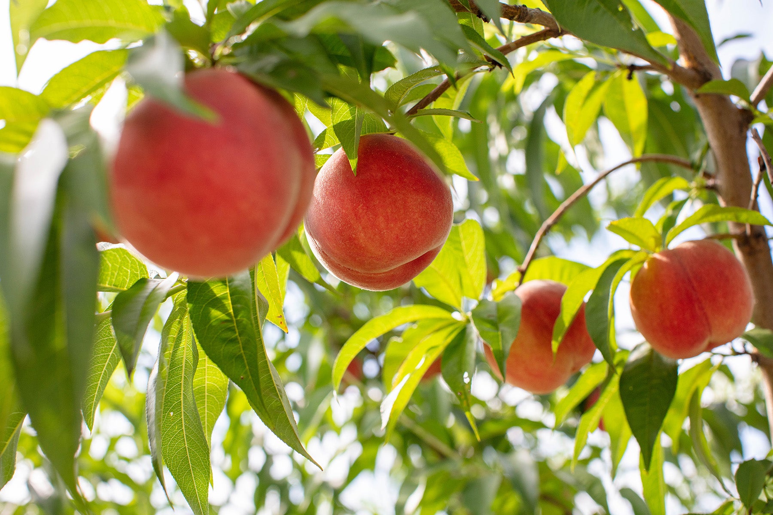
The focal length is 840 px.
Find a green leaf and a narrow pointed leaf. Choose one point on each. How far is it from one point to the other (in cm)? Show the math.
Green leaf: pixel (161, 384), depth ≈ 39.3 cm
Narrow pointed leaf: pixel (242, 349), depth ≈ 39.0 cm
Gap in the image plane ≈ 4.2 cm
Depth gap = 39.3 - 39.0 = 0.3 cm
Distance = √(gap in the image plane² + depth gap²) = √(4.2² + 0.3²) = 4.2 cm
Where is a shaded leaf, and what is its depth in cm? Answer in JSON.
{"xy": [648, 396], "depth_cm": 54.6}
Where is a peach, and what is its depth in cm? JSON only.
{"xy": [212, 177], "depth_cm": 29.5}
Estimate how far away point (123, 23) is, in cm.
34.4
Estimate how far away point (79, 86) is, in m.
0.341
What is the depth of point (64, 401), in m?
0.277
